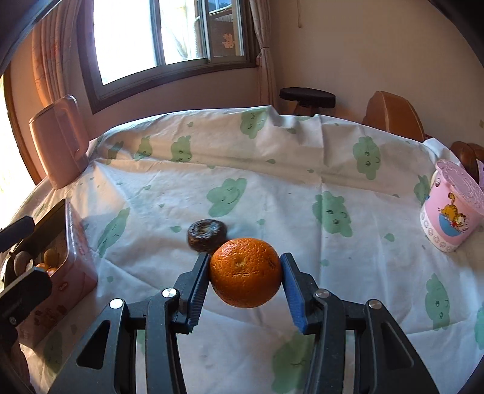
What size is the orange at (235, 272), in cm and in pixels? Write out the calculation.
True span ≈ 4.2 cm
Endpoints: (210, 272), (282, 272)
Span in pixels = 282 - 210 = 72 px
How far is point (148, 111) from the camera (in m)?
1.049
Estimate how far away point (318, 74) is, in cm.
163.1
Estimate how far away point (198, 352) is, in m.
0.102
